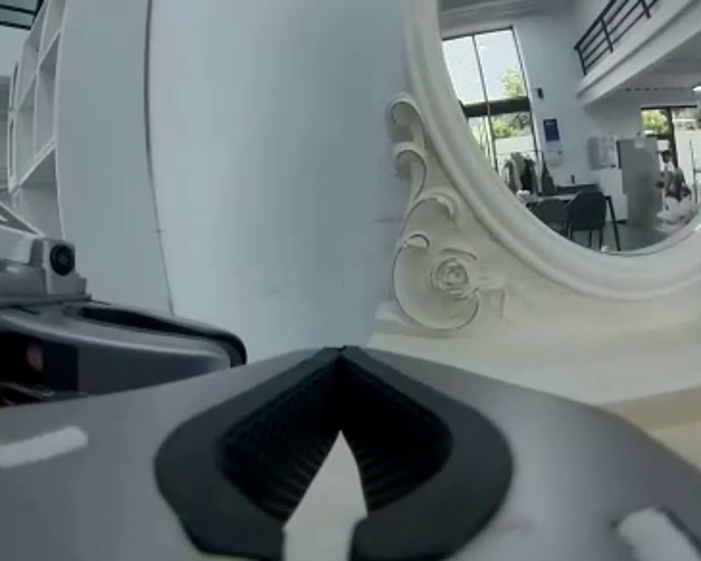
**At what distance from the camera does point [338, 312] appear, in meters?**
Somewhere near 0.518 meters.

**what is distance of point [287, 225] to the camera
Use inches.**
Looks like 20.1 inches.

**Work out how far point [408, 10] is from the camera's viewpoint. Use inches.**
It's about 10.2 inches away.

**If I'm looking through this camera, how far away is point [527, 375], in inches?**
The depth is 11.9 inches.

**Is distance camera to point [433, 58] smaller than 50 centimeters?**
Yes.

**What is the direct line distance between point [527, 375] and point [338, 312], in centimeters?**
Approximately 30.8 centimeters.

